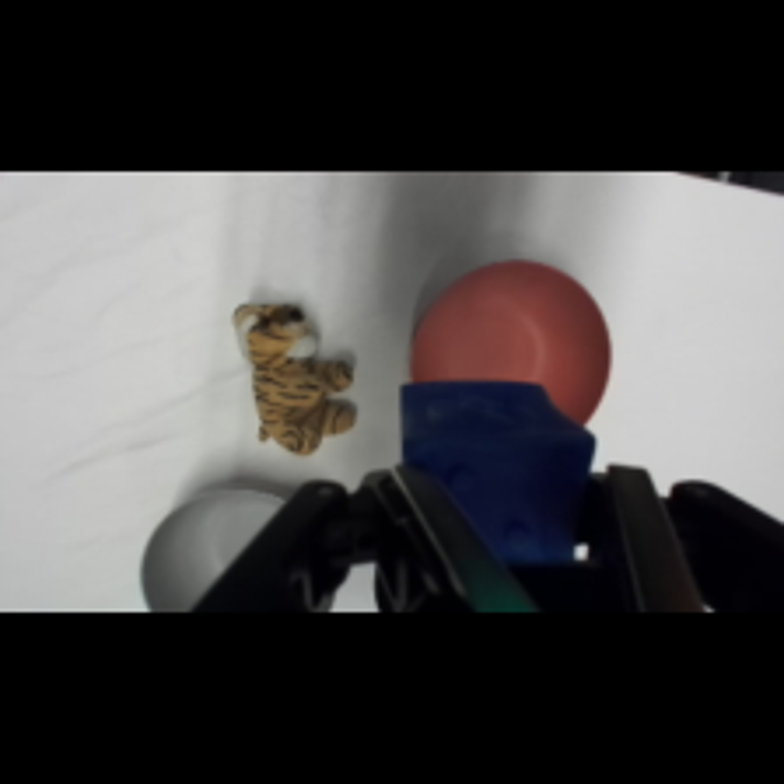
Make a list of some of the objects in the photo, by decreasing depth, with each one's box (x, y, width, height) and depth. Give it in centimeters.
1. gray bowl: [144, 490, 140, 122]; 42.7 cm
2. red bowl: [413, 262, 199, 162]; 41.2 cm
3. tiger plush toy: [234, 304, 123, 151]; 35.0 cm

